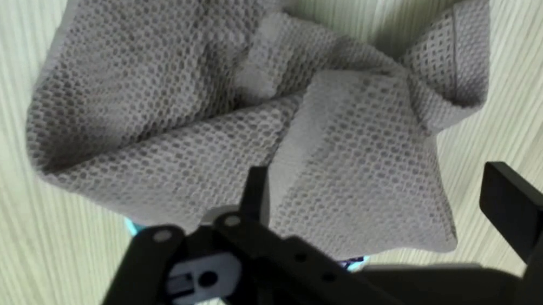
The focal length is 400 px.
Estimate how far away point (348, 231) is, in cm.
24.1
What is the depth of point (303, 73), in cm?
22.0
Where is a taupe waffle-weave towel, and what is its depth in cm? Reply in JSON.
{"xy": [197, 87], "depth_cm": 22.3}
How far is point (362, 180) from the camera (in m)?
0.22
